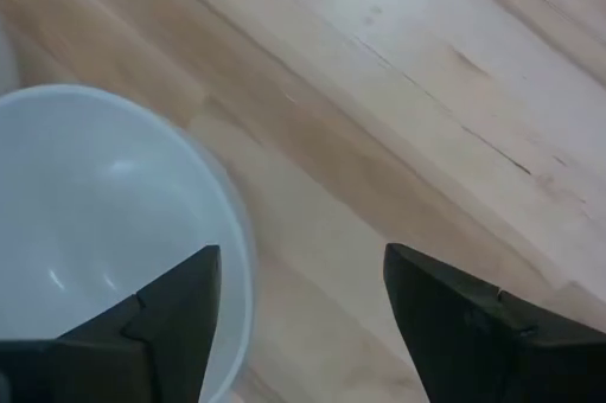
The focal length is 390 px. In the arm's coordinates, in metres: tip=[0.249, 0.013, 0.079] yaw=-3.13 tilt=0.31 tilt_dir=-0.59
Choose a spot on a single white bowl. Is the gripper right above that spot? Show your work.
Single white bowl: pixel (75, 213)
Going straight down, the gripper lands at: (332, 196)
Offset right in the image ≈ -0.138 m
Offset up in the image ≈ -0.013 m
Image right, in the arm's axes = (cos(yaw), sin(yaw)) = (cos(-3.13), sin(-3.13)) = (-1.000, -0.012)
Image up, in the arm's axes = (-sin(yaw), cos(yaw)) = (0.012, -1.000)
Move = offset right * image right + offset up * image up = -0.138 * (-1.000, -0.012) + (-0.013) * (0.012, -1.000) = (0.138, 0.015) m
New position = tip + move = (0.249, 0.013) + (0.138, 0.015) = (0.387, 0.028) m
Length of the move = sqrt(0.138^2 + 0.015^2) = 0.139 m
Lined up (within 0.02 m)? 0.139 >= 0.02, so no
